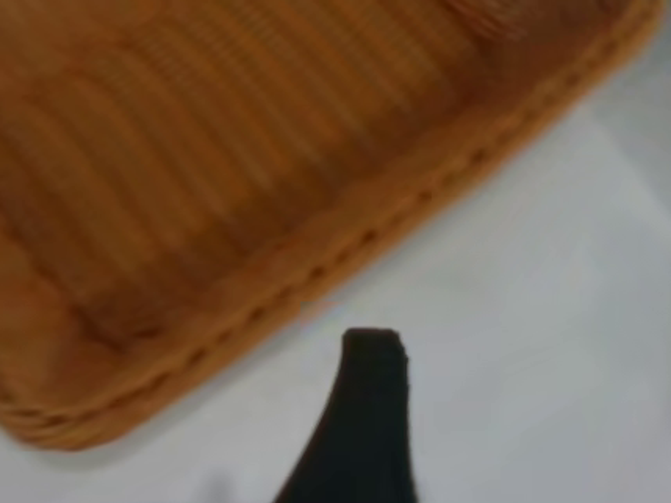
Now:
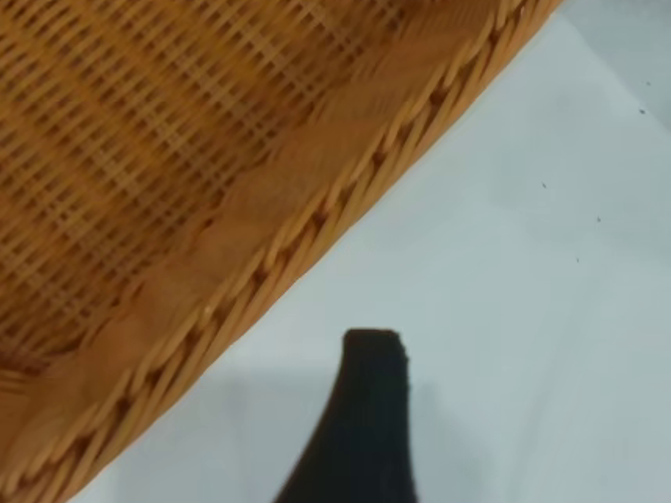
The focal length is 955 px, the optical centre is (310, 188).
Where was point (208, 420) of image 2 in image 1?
[266, 399]
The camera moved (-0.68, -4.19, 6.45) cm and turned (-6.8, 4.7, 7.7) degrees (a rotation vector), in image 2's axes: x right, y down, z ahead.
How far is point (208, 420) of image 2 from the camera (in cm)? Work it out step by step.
In image 1: (266, 399)
Lens distortion: small
Without the rotation = (266, 399) rotated by (6.8, -4.7, -7.7) degrees = (210, 293)
Shift in y = 293 - 420 = -127 px
Pixels from centre = 293 - 188 = 105 px
Depth = (focal length * move down - pixels from centre * move ahead) / shift = (955 * (-4.19) - 105 * 6.45) / (-127) = (-4001.45 - 677.25) / (-127) = -4678.7 / (-127) = 36.8 cm
